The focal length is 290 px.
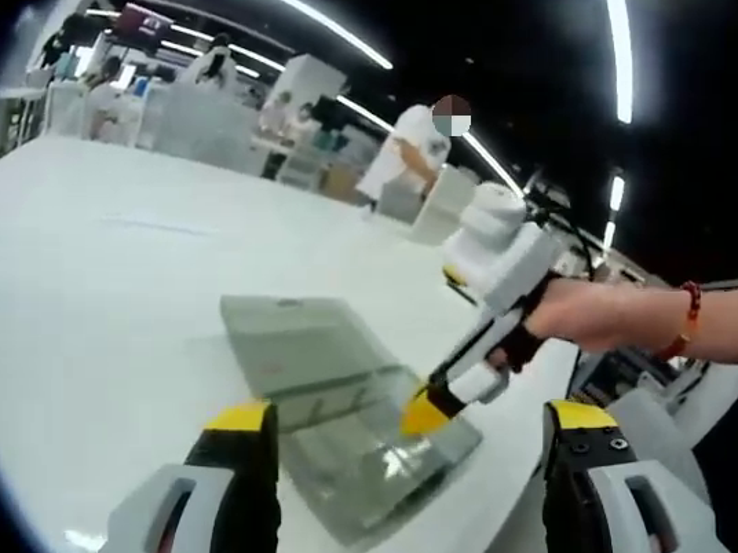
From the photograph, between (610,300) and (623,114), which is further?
(623,114)

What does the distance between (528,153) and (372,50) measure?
297.8cm

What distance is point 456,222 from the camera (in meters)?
1.400

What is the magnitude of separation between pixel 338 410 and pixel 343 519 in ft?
0.353

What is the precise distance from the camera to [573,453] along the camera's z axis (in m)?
0.057

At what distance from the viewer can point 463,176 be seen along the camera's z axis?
1245 millimetres

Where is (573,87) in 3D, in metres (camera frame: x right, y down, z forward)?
(2.081, -2.061, 2.049)

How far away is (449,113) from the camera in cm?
135.1

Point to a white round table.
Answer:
(77, 277)

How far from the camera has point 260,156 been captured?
2.641 metres

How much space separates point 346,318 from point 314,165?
302.8 cm

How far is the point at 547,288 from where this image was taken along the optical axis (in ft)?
0.589

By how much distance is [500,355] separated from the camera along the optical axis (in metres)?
0.174

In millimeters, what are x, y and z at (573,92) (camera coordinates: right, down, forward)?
(2133, -2047, 2128)

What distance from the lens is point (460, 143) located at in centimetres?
462.6

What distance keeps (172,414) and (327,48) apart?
5.418 meters

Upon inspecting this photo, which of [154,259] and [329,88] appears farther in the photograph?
[329,88]

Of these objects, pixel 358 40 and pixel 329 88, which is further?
pixel 329 88
